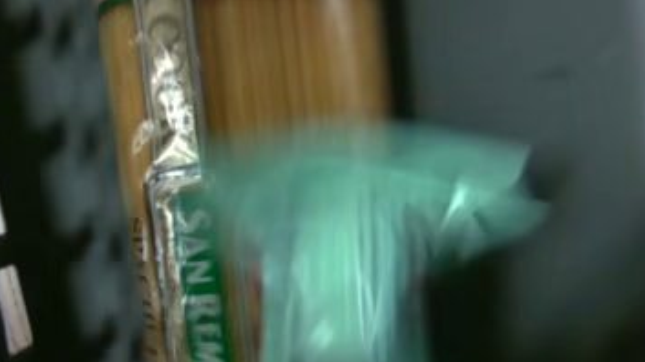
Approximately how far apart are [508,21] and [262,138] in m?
0.095

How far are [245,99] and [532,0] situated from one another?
0.104 meters

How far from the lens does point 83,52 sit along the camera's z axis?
0.658 ft

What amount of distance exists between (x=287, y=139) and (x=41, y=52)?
0.305ft

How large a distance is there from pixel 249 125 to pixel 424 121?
6.5 cm

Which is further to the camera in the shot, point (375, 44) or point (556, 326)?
point (556, 326)

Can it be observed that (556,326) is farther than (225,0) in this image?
Yes

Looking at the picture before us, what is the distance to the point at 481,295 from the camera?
20.7 cm

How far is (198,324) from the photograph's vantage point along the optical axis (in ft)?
0.562

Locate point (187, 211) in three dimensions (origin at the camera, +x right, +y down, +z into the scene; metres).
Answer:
(-0.039, 0.009, 0.170)

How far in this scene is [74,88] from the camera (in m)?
0.201

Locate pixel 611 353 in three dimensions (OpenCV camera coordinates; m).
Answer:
(0.104, 0.062, 0.206)

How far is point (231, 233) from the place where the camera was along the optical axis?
170mm

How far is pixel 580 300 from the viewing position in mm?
206

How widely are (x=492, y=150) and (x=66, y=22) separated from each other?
14.8 centimetres

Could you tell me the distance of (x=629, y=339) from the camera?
0.205 metres

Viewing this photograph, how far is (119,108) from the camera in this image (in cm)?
17.9

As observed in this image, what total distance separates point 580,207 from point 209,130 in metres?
0.128

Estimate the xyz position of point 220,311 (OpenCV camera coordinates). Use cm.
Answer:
(-3.0, 3.8, 17.1)

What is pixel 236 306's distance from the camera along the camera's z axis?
0.171 metres
